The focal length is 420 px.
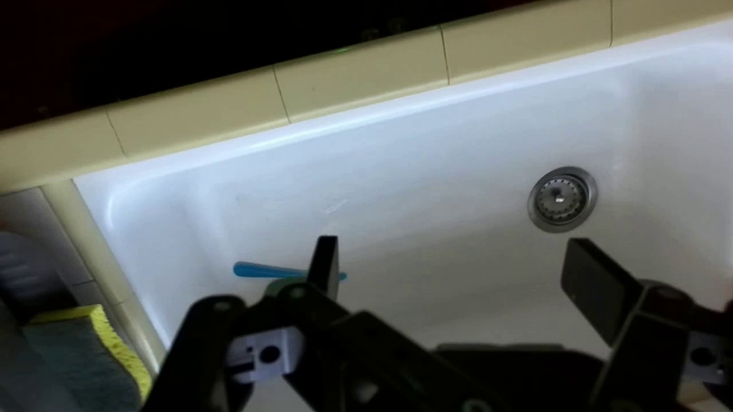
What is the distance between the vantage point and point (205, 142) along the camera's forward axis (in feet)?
1.297

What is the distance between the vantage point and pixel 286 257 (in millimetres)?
652

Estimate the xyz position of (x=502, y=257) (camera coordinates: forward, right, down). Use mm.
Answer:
(689, 218, 83)

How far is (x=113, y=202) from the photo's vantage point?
0.450 m

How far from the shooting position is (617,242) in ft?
2.299

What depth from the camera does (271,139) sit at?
41.2 cm

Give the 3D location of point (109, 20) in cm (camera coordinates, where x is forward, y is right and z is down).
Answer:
(62.1, -38.4, -27.6)

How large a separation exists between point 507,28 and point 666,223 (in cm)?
47.6

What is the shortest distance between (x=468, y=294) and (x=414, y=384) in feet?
2.176

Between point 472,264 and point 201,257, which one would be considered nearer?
point 201,257

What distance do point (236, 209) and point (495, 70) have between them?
40.3 cm

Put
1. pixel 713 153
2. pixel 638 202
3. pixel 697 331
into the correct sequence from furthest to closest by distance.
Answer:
pixel 638 202, pixel 713 153, pixel 697 331

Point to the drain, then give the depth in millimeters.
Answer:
(562, 199), 662 millimeters

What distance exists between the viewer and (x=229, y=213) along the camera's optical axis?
24.15 inches

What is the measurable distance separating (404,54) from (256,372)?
32.7 cm

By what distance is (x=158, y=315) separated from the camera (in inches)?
19.63

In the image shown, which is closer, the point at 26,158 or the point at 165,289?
the point at 26,158

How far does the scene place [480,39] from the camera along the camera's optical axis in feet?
1.242
